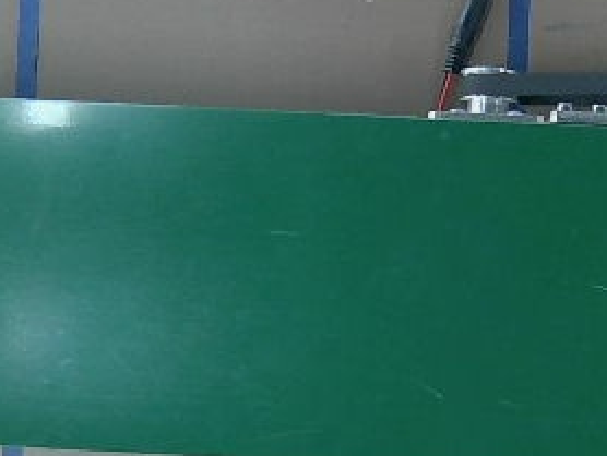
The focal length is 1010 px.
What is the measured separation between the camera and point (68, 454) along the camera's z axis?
20.49 inches

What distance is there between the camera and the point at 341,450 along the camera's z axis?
423 mm

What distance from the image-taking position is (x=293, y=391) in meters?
0.429

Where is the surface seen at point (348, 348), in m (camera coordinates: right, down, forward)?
(0.019, 0.051, 0.427)

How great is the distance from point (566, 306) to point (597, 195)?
0.160 feet

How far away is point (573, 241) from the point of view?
0.415 meters

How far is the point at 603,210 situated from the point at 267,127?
14.7 centimetres

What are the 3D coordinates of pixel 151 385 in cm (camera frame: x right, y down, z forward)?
(-6.4, 6.7, 44.0)

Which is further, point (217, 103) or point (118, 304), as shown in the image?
point (217, 103)

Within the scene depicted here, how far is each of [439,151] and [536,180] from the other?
0.139 feet

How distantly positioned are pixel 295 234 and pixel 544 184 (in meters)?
0.108

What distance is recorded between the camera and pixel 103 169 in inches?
17.74

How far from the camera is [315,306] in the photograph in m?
0.431

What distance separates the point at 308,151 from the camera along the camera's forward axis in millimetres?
436

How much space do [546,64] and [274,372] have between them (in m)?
0.202

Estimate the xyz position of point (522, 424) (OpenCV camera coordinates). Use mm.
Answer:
(91, 82, 412)

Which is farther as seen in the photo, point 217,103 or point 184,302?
point 217,103

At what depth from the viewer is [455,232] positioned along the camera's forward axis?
1.390ft

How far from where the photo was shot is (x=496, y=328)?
41.8 cm

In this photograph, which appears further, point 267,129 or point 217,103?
point 217,103

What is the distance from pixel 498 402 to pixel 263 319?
0.106m
